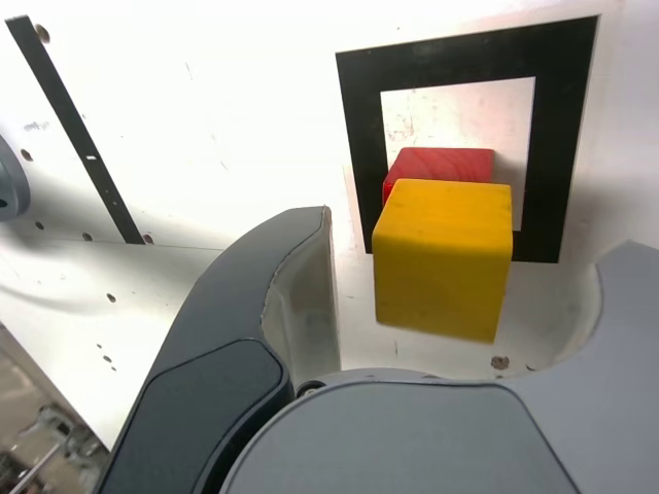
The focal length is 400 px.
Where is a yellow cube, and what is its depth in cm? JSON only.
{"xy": [419, 244], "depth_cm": 11.9}
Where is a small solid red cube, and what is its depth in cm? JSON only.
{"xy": [430, 164], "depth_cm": 17.1}
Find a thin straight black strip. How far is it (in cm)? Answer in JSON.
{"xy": [22, 28], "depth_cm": 22.3}
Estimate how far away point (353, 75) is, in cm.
17.7
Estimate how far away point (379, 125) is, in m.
0.19
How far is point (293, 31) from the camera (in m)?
0.17
